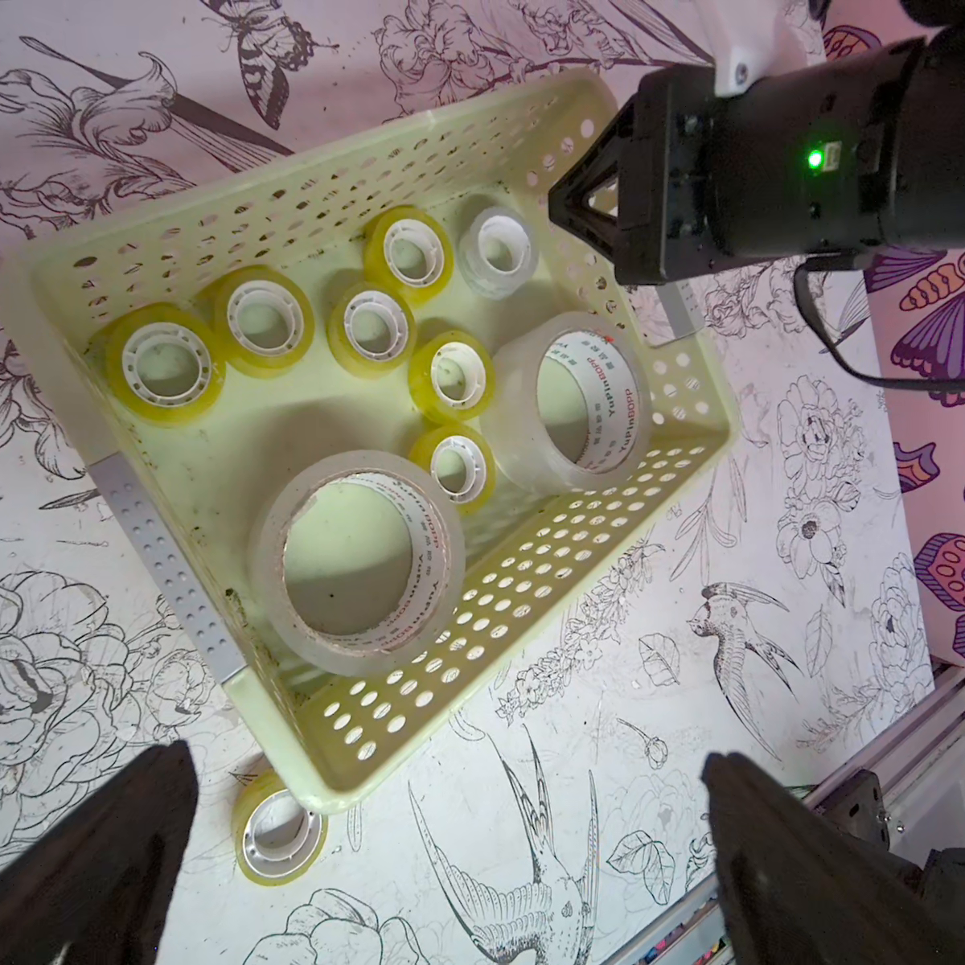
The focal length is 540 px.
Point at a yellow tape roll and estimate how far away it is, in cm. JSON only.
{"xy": [256, 296], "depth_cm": 26.8}
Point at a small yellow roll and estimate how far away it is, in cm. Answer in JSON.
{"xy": [406, 229], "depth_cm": 29.9}
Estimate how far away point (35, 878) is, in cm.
6.6
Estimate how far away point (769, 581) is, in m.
0.448
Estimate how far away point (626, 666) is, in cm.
37.1
